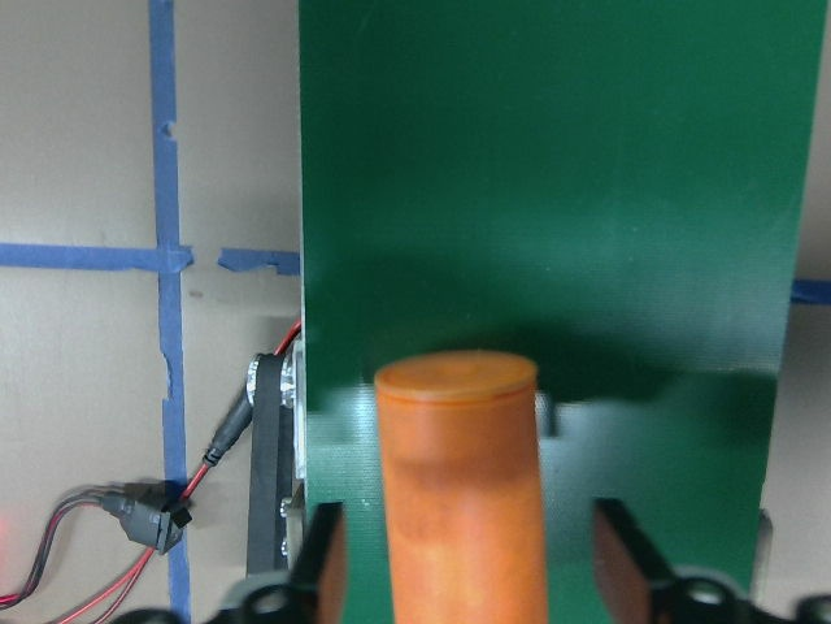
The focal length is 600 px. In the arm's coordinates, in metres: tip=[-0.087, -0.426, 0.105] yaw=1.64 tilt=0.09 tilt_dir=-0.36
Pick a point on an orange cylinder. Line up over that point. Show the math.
Orange cylinder: at (457, 423)
Where the gripper would land: (465, 530)
Gap right in the image ≈ -0.002 m
Gap up in the image ≈ 0.031 m
Image right, in the arm's axes = (cos(yaw), sin(yaw)) = (cos(1.64), sin(1.64)) = (-0.069, 0.998)
Image up, in the arm's axes = (-sin(yaw), cos(yaw)) = (-0.998, -0.069)
Move = gap right * image right + gap up * image up = -0.002 * (-0.069, 0.998) + 0.031 * (-0.998, -0.069) = (-0.031, -0.004) m
Target = tip + move = (-0.087, -0.426) + (-0.031, -0.004) = (-0.118, -0.430) m
Length of the move = sqrt((-0.031)^2 + (-0.004)^2) = 0.031 m
Lined up before moving (within 0.02 m)? 0.031 >= 0.02, so no
